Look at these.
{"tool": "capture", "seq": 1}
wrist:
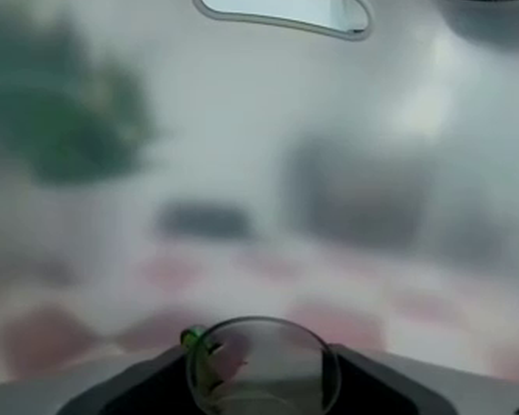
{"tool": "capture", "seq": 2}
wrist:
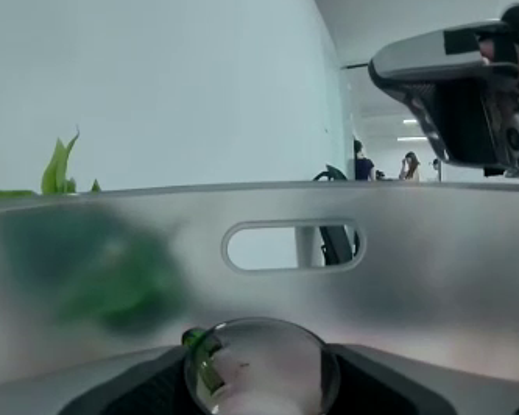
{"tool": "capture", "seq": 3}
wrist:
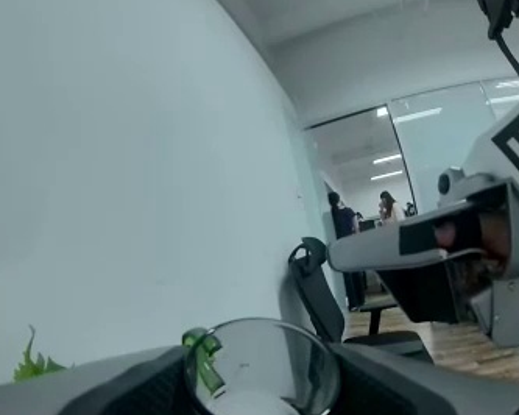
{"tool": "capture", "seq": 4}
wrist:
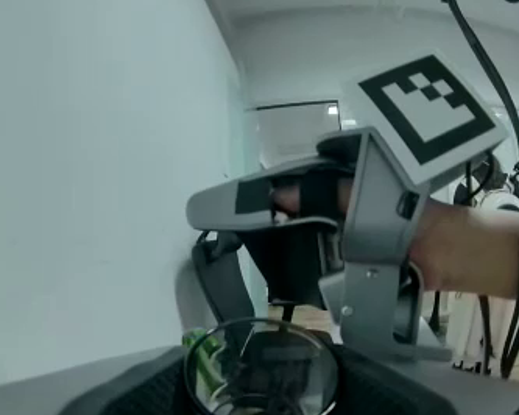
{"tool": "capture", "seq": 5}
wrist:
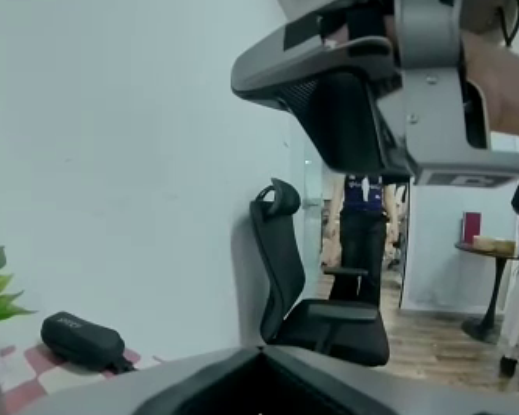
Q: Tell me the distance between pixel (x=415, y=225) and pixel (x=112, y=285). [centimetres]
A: 272.6 cm
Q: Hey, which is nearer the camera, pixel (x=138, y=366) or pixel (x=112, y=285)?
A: pixel (x=138, y=366)
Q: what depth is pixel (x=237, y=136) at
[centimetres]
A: 96.4 cm
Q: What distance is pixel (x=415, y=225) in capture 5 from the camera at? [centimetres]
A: 227.8 cm
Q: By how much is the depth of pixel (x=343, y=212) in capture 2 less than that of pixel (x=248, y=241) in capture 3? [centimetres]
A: 67.6 cm
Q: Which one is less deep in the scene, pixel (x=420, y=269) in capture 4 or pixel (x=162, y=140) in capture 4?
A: pixel (x=420, y=269) in capture 4
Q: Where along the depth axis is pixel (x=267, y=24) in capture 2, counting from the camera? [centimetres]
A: 78.0 cm
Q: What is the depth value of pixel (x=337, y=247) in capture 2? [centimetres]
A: 104.9 cm
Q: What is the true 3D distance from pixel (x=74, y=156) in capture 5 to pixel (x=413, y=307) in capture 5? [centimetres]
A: 305.3 cm
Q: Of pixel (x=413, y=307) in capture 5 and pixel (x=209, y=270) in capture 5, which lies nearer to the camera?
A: pixel (x=209, y=270) in capture 5
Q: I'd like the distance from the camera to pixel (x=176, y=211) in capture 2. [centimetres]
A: 12.6 cm
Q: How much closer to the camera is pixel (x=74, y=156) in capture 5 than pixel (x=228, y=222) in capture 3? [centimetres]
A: 34.4 cm
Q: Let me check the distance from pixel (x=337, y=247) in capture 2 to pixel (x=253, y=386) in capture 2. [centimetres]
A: 104.2 cm
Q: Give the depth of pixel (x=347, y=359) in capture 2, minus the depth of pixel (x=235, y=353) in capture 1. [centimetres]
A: -2.2 cm
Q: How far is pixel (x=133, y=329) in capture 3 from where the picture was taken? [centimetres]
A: 35.2 cm
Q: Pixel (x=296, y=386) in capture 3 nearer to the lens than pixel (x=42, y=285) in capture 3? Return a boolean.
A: true
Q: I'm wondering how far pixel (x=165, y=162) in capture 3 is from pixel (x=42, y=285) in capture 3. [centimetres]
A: 36.7 cm
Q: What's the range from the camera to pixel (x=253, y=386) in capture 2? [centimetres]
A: 8.0 cm
